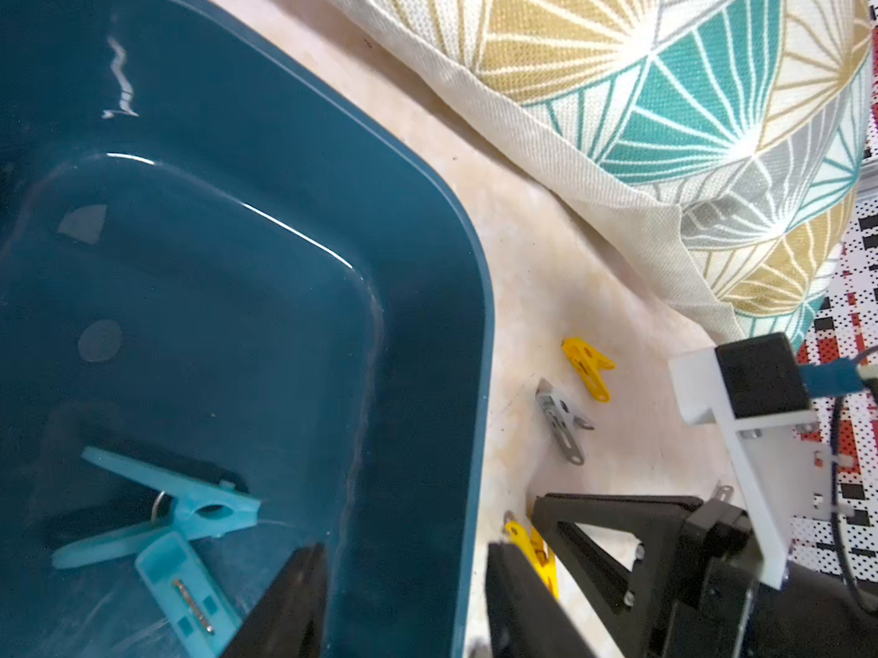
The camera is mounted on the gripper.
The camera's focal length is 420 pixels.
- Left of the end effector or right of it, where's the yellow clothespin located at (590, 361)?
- Right
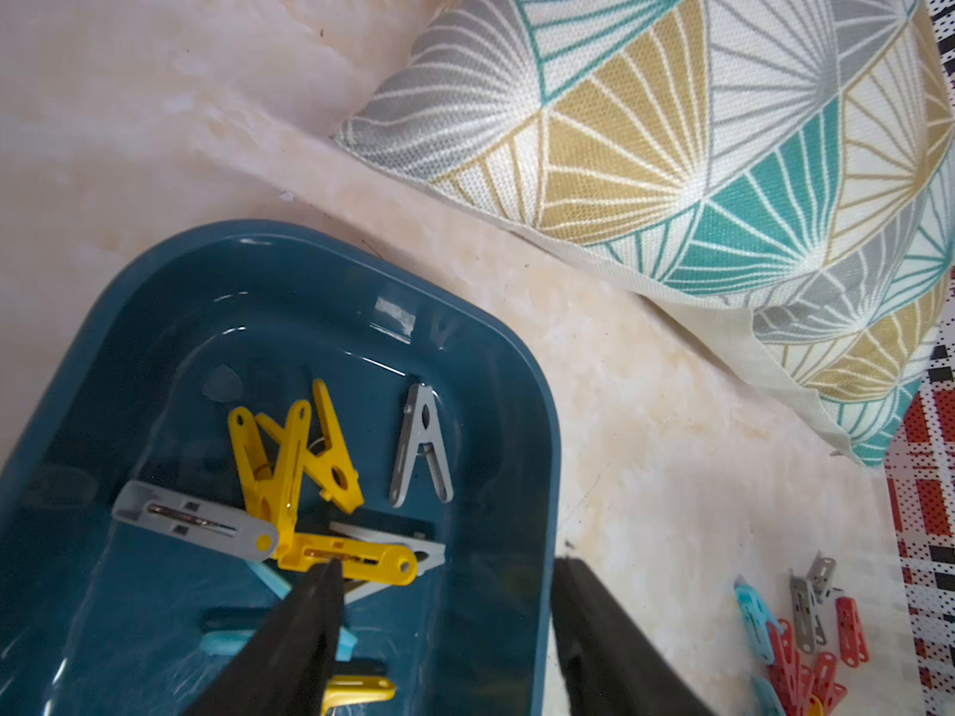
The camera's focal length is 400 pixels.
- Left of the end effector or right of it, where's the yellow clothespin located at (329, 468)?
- Left
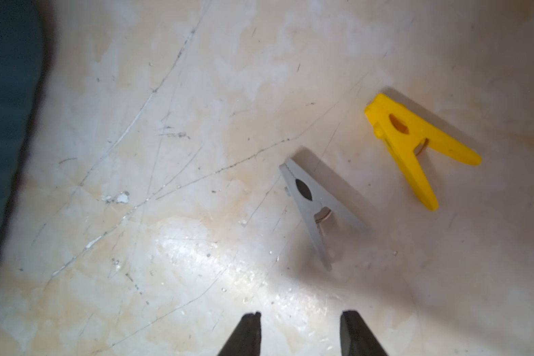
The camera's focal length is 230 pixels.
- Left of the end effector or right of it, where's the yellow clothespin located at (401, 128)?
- Right
